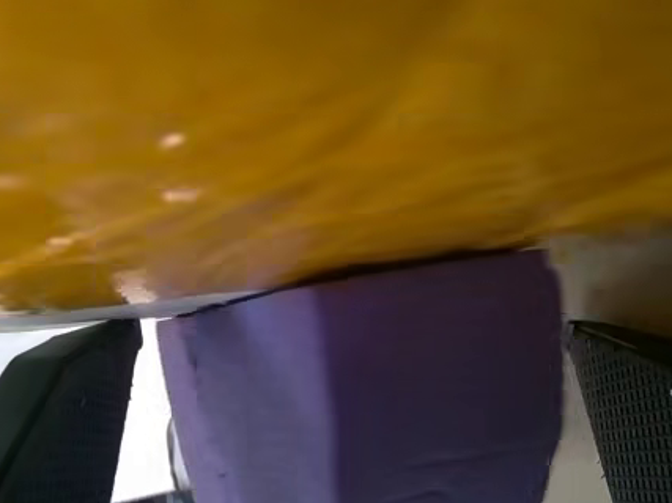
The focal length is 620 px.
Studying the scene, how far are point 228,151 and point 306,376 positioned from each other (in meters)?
0.030

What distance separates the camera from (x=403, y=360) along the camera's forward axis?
65 millimetres

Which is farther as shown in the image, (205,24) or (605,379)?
(605,379)

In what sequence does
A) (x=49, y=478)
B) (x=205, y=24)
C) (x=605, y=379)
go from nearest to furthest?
(x=205, y=24), (x=49, y=478), (x=605, y=379)

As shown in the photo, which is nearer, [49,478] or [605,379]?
[49,478]

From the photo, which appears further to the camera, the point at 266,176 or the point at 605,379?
the point at 605,379

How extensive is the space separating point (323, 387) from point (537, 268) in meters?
0.031

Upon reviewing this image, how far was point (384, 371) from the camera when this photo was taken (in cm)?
6.4

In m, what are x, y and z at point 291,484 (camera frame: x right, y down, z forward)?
(-0.005, 0.026, 0.067)

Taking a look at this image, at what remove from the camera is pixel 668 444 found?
75mm

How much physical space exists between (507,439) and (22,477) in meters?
0.053

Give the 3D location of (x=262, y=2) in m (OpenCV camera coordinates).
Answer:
(-0.003, -0.011, 0.029)

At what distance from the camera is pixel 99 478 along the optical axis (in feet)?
0.247

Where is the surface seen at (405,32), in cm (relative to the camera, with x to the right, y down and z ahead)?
(0.4, -1.2, 3.4)

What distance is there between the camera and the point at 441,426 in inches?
2.64

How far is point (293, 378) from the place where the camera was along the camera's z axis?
0.065 metres

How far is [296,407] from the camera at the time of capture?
0.065 metres

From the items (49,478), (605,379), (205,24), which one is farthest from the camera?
(605,379)

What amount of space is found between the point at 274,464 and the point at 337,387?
0.015 meters

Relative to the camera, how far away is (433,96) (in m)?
0.039

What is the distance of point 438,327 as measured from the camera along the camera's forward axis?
67 mm
